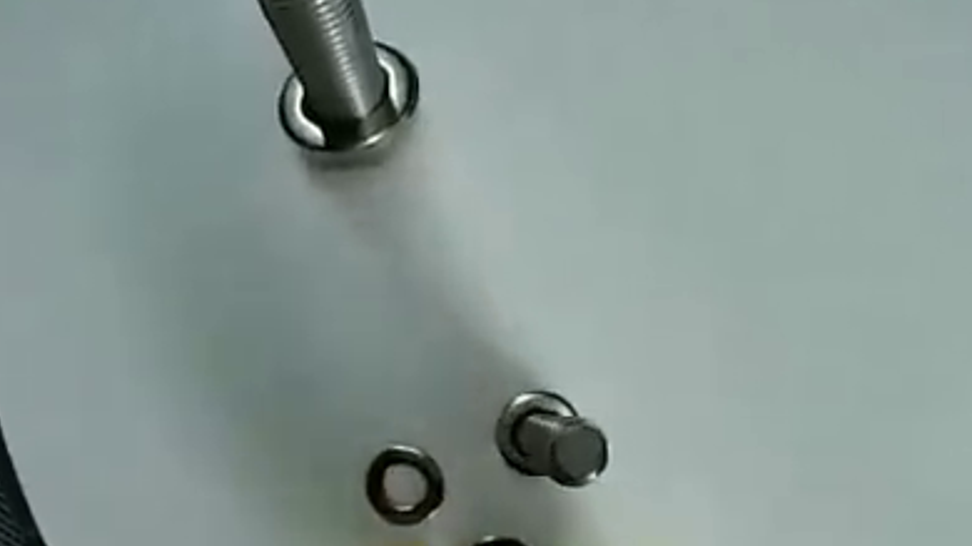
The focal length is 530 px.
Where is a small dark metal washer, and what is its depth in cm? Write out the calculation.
Location: (397, 512)
Edges: (367, 486), (444, 486)
Size in pixels = 444 - 367 = 77 px
True size ≈ 1.9 cm
Distance = focal length · true size / size in pixels = 530 · 1.9 / 77 = 13.1 cm
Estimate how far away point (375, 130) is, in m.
0.123
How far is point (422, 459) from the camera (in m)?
0.126
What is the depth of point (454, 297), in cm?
13.2
